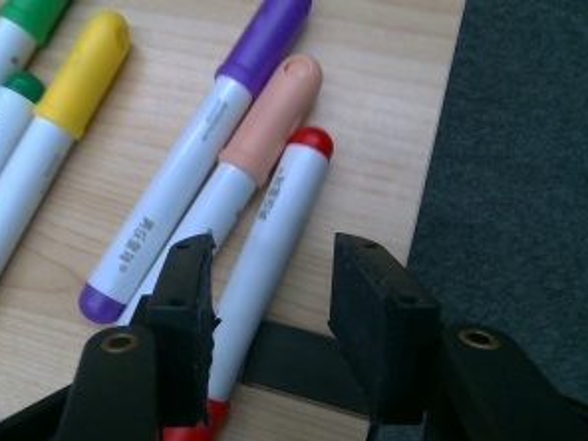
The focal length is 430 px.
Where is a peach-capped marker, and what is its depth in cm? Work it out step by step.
Location: (249, 155)
Edge pixels: (205, 183), (241, 207)
Apparent size = sqrt((241 - 205)^2 + (207 - 183)^2) = 43 px
Real size: about 1.4 cm
Distance = focal length * real size / apparent size = 430 * 1.4 / 43 = 14.0 cm
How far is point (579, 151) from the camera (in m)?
0.819
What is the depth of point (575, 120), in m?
0.833
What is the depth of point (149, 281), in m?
0.136
